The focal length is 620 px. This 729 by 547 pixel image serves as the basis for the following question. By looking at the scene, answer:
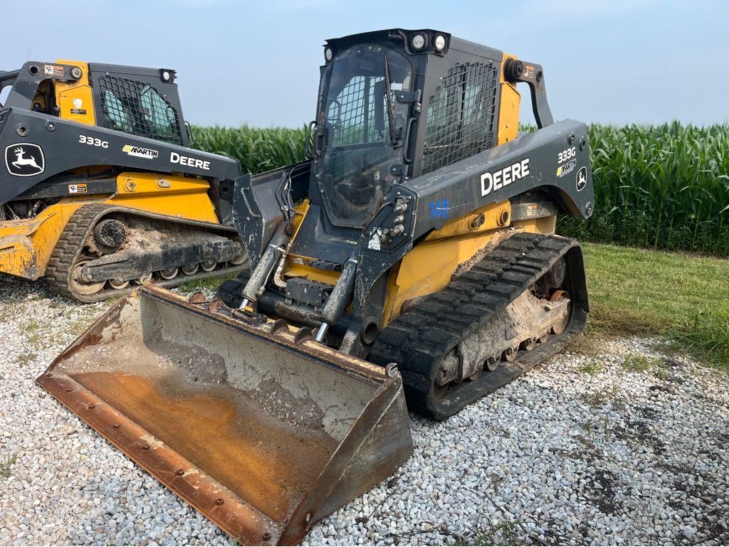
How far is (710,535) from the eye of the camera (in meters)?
2.69

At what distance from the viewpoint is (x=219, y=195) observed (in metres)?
7.62

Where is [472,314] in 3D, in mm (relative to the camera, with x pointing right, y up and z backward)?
(639, -240, -3672)

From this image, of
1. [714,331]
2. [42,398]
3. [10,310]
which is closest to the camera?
[42,398]

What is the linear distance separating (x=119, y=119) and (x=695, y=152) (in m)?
8.00

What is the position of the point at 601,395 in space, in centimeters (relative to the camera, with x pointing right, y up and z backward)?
(156, -80, -407)

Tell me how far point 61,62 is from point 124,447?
494 cm

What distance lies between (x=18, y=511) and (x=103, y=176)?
4481 mm

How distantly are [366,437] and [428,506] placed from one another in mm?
463

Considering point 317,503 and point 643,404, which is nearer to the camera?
point 317,503

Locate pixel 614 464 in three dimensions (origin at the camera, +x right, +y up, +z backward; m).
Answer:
(1.30, -1.00, -3.24)

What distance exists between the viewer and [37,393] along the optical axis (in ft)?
13.1

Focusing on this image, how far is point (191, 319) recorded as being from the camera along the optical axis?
410cm

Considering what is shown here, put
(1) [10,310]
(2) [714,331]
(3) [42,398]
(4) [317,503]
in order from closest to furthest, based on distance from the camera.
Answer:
(4) [317,503]
(3) [42,398]
(2) [714,331]
(1) [10,310]

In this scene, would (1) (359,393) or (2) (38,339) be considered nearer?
(1) (359,393)

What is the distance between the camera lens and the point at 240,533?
8.43ft

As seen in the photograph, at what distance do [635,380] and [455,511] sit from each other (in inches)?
83.5

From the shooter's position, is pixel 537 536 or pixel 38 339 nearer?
pixel 537 536

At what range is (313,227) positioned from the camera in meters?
4.48

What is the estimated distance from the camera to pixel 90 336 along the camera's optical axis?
4.17 meters

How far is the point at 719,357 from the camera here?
4707 millimetres

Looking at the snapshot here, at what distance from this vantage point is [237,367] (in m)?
3.83

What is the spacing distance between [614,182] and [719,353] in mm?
4922
